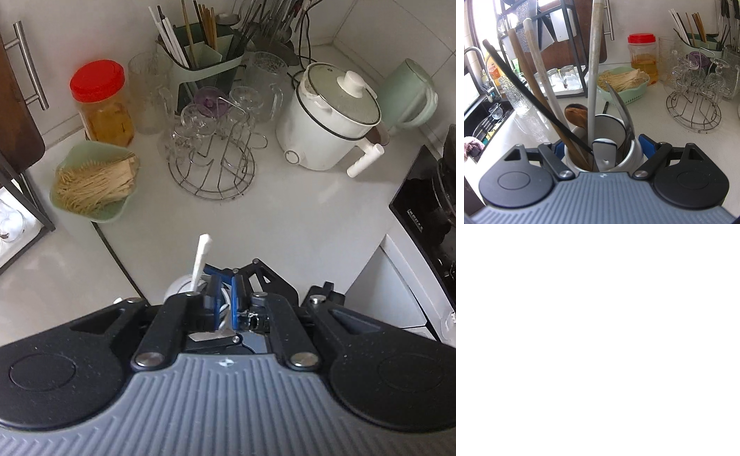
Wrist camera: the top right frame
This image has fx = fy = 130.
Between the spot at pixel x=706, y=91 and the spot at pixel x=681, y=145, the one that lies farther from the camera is the spot at pixel x=706, y=91.
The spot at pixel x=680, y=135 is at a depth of 23 centimeters.
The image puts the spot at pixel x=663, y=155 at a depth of 7 centimeters.
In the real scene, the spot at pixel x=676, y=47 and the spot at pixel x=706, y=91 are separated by 17 centimeters, point to point.
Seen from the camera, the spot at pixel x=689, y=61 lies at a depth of 23 centimeters.
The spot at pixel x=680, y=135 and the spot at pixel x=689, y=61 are 17 centimeters apart.
